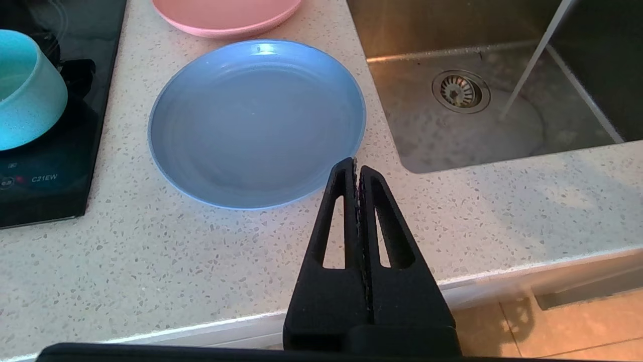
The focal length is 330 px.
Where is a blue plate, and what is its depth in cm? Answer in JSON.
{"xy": [257, 118], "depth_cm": 32.3}
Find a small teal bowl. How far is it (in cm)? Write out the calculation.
Pixel: (32, 83)
Edge pixels: (33, 40), (33, 139)
Apparent size = 139 - 40 = 99 px
Physical size ≈ 8.5 cm
Distance from the camera = focal length · physical size / apparent size = 330 · 8.5 / 99 = 28.3 cm
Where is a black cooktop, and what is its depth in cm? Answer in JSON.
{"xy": [72, 26], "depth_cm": 37.8}
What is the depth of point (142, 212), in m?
0.277
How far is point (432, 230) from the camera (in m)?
0.278
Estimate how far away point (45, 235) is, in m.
0.265
